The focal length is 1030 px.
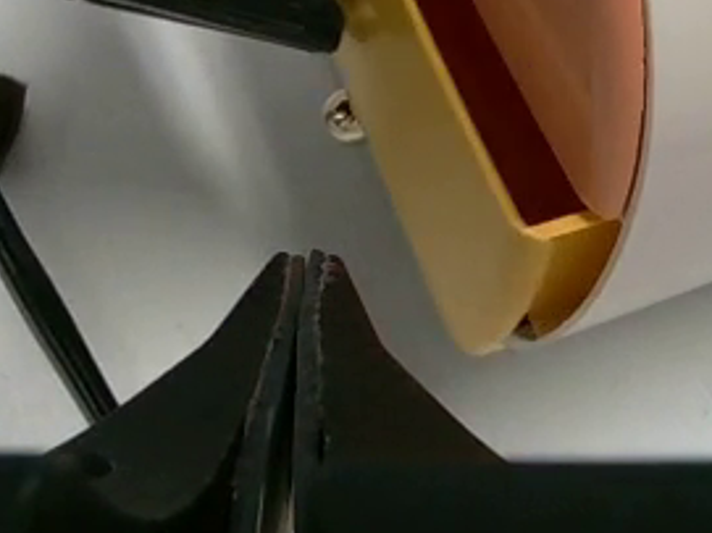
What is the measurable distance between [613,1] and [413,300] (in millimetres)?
224

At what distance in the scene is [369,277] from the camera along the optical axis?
0.42 metres

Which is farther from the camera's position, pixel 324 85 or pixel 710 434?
pixel 324 85

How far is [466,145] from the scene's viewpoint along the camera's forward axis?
0.25 metres

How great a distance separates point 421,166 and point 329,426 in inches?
8.19

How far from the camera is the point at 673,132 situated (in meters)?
0.22

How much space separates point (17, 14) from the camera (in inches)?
17.99

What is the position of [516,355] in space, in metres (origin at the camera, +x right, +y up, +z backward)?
(0.063, -0.034, -0.410)

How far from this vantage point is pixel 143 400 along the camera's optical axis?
0.10 meters

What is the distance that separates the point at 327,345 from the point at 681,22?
0.13 m

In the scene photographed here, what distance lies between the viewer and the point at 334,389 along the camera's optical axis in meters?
0.10

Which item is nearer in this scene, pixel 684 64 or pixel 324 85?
pixel 684 64

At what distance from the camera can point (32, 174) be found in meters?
0.42

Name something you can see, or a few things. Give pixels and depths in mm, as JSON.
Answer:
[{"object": "drawer", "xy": [416, 179], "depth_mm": 298}]

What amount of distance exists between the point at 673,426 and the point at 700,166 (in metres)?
0.20

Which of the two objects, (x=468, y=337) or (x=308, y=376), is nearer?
(x=308, y=376)

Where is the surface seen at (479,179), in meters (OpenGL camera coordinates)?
(0.030, 0.021, -0.252)

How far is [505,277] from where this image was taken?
25.7 centimetres
